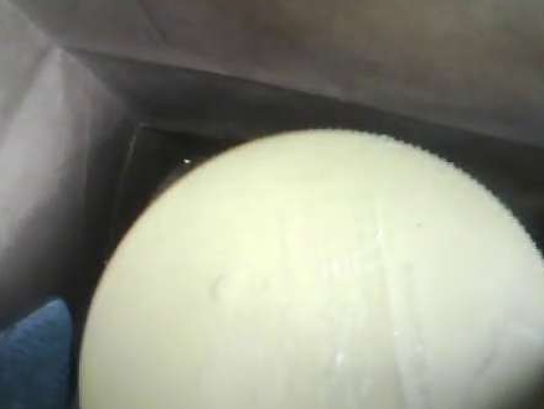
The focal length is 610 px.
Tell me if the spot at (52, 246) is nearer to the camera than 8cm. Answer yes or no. no
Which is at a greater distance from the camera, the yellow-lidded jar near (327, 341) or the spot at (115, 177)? the spot at (115, 177)
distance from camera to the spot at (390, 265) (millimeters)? ~71mm
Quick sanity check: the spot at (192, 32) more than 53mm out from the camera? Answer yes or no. yes
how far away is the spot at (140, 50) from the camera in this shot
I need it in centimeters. ~12.5cm
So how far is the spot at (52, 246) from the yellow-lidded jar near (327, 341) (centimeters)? ~10.8cm
